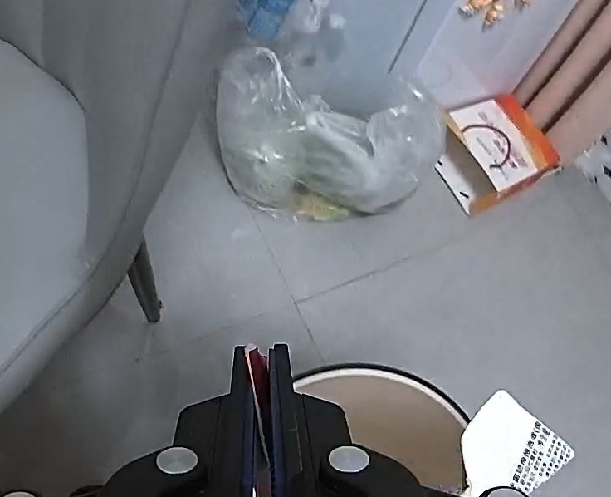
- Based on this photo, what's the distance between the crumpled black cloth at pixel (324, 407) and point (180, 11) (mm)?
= crumpled black cloth not visible
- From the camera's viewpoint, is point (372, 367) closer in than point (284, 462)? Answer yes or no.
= no
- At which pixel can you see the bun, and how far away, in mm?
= not in this picture
